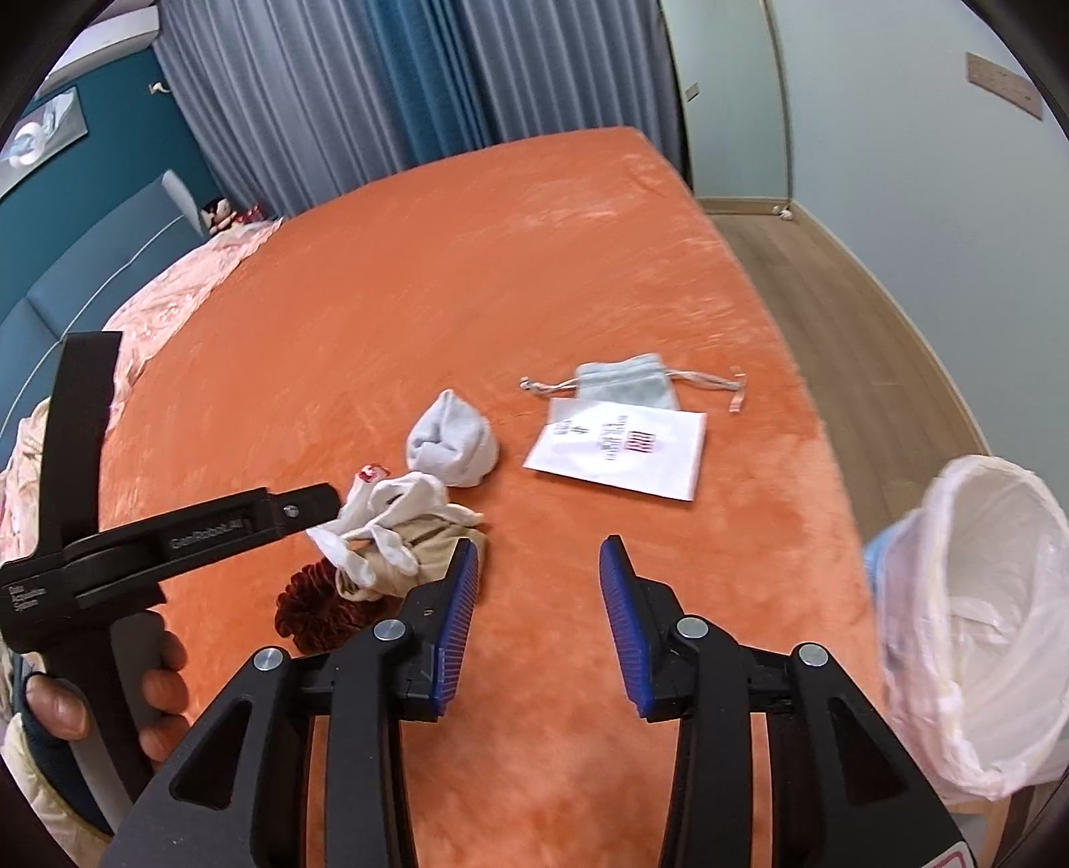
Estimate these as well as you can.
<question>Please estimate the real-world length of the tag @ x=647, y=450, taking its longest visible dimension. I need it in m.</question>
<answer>Best guess, 0.110m.</answer>
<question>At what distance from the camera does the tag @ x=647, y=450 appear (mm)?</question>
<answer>Roughly 265mm from the viewpoint.</answer>
